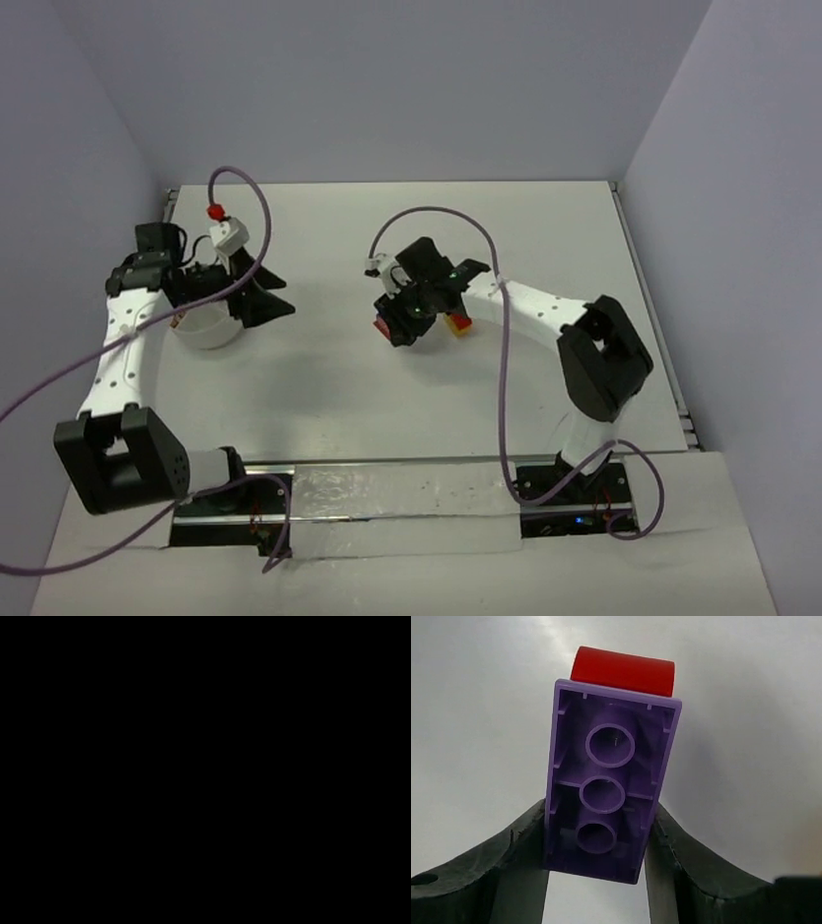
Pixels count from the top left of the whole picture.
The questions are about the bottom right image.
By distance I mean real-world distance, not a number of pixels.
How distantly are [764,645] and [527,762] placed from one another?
5.57 inches

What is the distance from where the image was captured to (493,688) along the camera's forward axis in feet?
0.71

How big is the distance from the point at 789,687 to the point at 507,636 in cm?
14.7

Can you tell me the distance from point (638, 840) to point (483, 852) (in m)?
0.04

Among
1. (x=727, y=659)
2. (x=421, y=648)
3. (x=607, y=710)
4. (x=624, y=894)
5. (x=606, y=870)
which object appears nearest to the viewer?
(x=607, y=710)

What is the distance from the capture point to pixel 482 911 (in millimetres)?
68

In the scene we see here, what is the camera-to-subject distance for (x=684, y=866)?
0.274ft

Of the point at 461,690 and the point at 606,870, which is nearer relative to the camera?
the point at 606,870

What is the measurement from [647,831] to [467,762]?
0.16m

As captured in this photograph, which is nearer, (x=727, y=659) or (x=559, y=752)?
(x=559, y=752)

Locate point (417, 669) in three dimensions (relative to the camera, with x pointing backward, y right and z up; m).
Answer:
(-0.224, -0.117, 0.059)

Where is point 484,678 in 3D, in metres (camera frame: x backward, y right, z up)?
(-0.217, -0.075, 0.052)

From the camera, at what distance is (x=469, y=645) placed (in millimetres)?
212

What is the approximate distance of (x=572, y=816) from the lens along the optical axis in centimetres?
11.4

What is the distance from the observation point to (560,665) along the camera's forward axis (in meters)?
0.20

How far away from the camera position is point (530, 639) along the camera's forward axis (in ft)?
0.67

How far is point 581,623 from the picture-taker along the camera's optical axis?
0.20m

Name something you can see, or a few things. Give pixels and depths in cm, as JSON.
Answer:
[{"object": "red brick", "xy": [623, 672], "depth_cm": 10.8}, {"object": "purple brick", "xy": [608, 776], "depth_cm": 10.0}]
